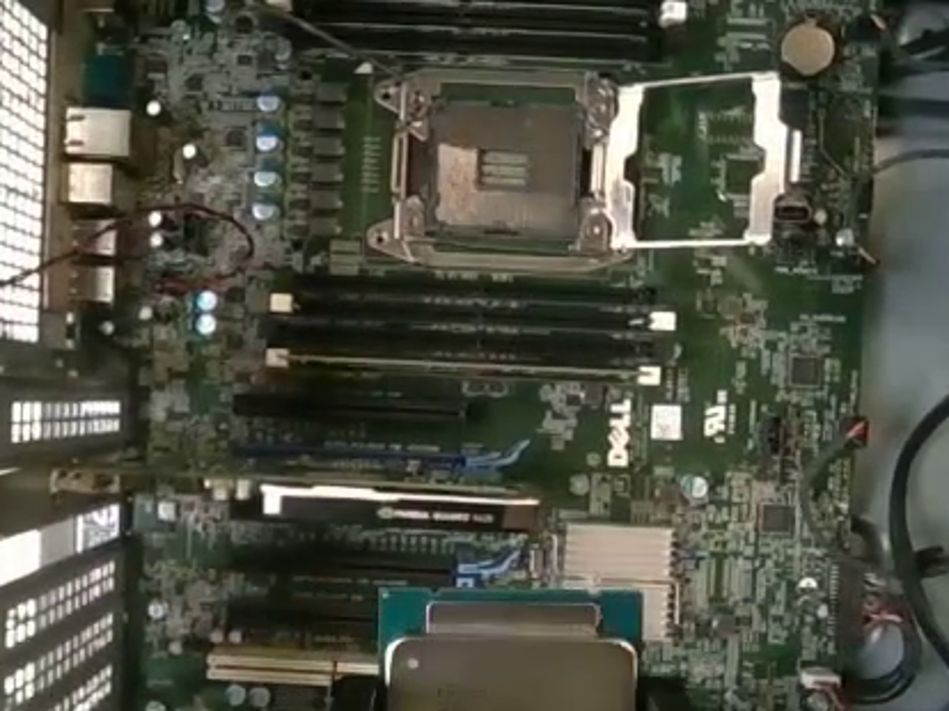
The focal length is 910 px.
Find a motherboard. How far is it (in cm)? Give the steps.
Location: (491, 308)
Opposite edges: (118, 335), (858, 348)
Size in pixels = √((858 − 118)² + (348 − 335)²) = 740 px
Real size ≈ 29.2 cm
Depth = focal length × real size ÷ size in pixels = 910 × 29.2 ÷ 740 = 35.9 cm
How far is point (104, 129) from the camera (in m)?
0.326
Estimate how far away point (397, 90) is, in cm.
35.2
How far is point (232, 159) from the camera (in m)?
0.355
